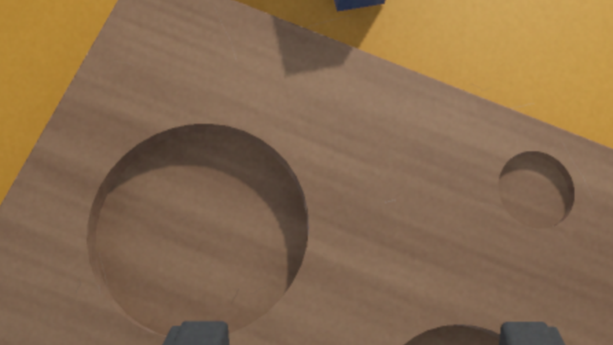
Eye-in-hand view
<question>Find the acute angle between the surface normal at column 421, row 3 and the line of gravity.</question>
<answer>0 deg</answer>
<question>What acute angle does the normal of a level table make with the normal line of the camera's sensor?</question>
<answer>14 deg</answer>
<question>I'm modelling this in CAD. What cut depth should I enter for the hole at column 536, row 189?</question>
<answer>0.004 m</answer>
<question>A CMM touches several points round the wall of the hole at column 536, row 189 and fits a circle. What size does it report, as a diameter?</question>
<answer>0.020 m</answer>
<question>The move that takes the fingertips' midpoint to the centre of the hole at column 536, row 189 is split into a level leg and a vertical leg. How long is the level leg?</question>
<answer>0.060 m</answer>
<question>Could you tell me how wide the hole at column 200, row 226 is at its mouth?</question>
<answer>0.050 m</answer>
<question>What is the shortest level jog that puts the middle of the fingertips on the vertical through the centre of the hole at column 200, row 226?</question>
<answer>0.044 m</answer>
